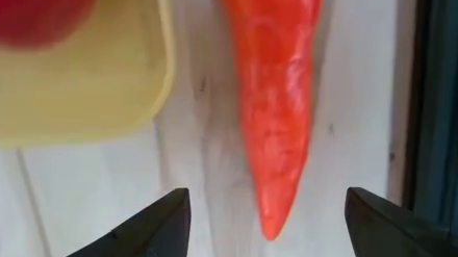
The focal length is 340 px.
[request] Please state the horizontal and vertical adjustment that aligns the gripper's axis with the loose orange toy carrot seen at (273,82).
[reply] Right by 0.4 cm; up by 3.4 cm.
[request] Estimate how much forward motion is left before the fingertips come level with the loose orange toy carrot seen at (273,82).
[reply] 3.1 cm.
